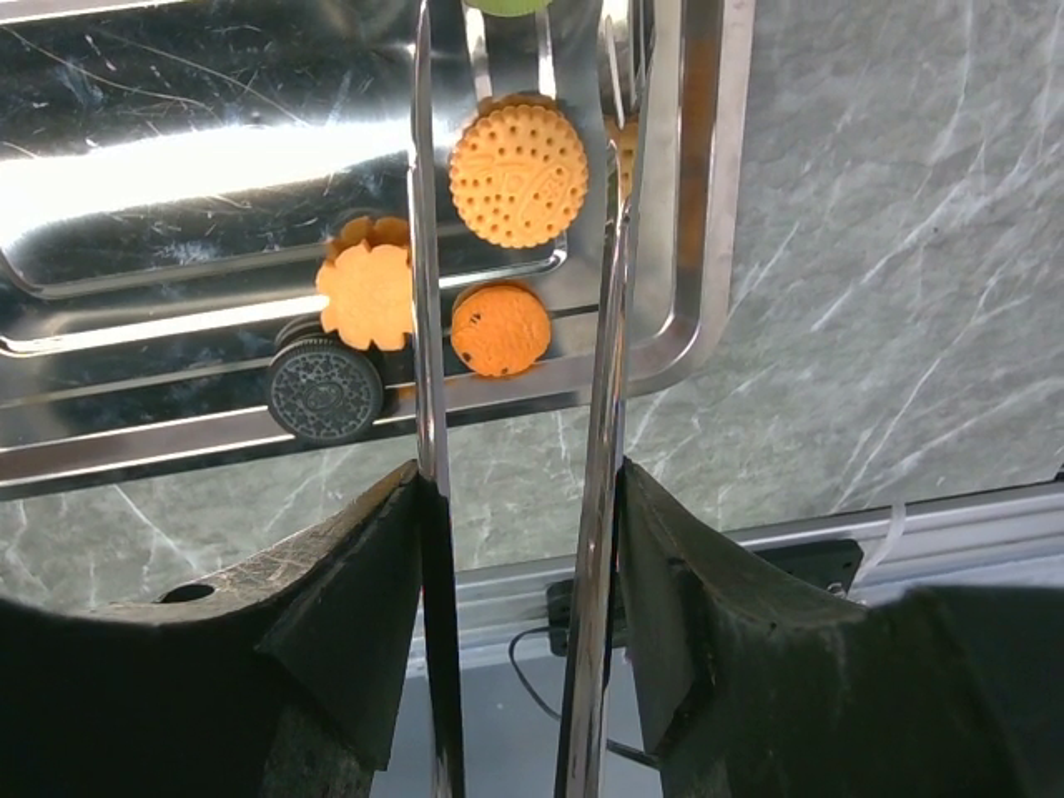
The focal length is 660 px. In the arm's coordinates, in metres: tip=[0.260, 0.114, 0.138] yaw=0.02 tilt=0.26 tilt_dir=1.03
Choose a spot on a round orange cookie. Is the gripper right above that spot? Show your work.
Round orange cookie: at (519, 172)
Spot straight below the gripper: (487, 242)
Error right in the picture ≈ 0.012 m
Error up in the picture ≈ 0.031 m
Picture right, in the arm's axes = (cos(yaw), sin(yaw)) = (cos(0.02), sin(0.02)) = (1.000, 0.020)
Picture up, in the arm's axes = (-sin(yaw), cos(yaw)) = (-0.020, 1.000)
Move = error right · picture right + error up · picture up = 0.012 · (1.000, 0.020) + 0.031 · (-0.020, 1.000) = (0.011, 0.031) m
Target = tip + move = (0.260, 0.114) + (0.011, 0.031) = (0.271, 0.145) m
Length of the move = √(0.011² + 0.031²) = 0.033 m
Lined up (within 0.02 m)? 0.033 ≥ 0.02, so no
